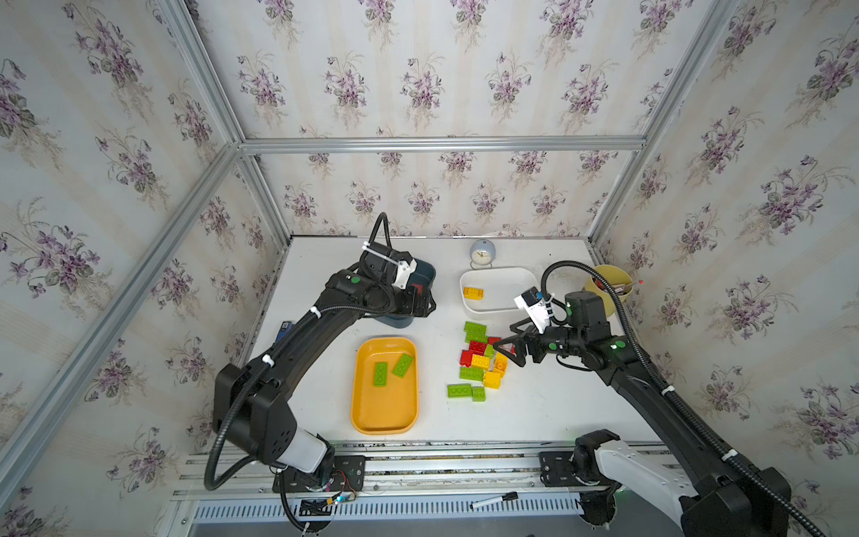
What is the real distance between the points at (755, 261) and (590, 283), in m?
0.336
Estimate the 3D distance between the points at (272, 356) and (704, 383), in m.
0.976
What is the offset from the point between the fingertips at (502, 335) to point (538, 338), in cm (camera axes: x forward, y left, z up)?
-8.8, -5.5, 1.1
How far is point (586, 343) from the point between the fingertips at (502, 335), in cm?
20.0
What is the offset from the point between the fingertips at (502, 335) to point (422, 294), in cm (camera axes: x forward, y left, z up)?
-3.3, 18.7, 9.9
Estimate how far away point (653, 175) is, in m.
0.992
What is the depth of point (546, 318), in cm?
68.5
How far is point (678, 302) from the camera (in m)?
0.899
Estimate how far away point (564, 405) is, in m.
0.850
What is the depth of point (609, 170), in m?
1.080
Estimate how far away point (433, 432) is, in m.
0.812
